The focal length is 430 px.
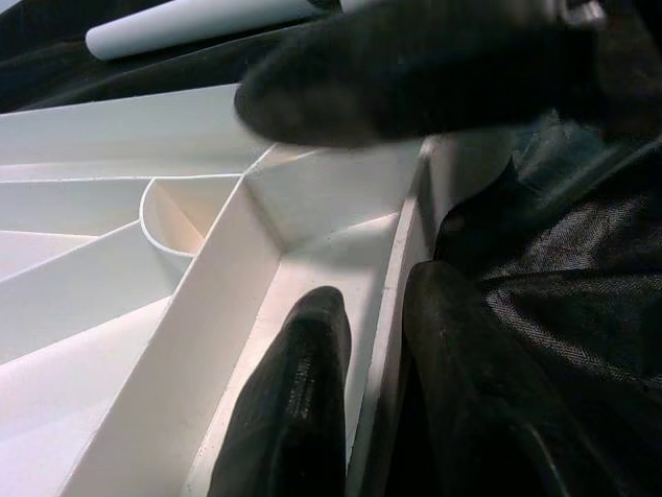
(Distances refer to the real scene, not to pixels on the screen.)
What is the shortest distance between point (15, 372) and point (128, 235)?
7.9 cm

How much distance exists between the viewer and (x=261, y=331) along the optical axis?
141 millimetres

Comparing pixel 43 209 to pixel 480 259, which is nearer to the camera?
pixel 480 259

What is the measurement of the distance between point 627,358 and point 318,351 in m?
0.077

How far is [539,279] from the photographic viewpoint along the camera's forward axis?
4.48 inches

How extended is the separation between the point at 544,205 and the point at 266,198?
9.4cm

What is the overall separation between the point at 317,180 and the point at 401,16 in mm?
75

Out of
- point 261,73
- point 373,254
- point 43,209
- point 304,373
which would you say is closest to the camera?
point 304,373

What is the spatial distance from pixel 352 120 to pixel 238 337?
0.262ft

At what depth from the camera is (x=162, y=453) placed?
0.104 meters

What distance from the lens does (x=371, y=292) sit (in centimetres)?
13.9

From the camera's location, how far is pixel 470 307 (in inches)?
2.90

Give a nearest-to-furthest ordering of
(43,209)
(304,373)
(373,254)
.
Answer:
(304,373)
(373,254)
(43,209)

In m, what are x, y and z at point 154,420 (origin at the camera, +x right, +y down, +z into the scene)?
(-0.042, 0.041, 0.102)

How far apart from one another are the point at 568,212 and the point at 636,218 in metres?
0.017

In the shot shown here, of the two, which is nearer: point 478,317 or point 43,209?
point 478,317

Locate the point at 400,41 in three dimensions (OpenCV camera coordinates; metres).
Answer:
(0.013, -0.039, 0.079)

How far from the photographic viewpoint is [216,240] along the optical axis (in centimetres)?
13.3

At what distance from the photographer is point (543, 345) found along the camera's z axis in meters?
0.105

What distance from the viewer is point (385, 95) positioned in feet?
0.279

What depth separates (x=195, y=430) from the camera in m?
0.115

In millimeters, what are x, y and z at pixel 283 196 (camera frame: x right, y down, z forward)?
(-17, -19, 153)

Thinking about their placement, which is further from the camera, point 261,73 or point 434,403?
point 261,73
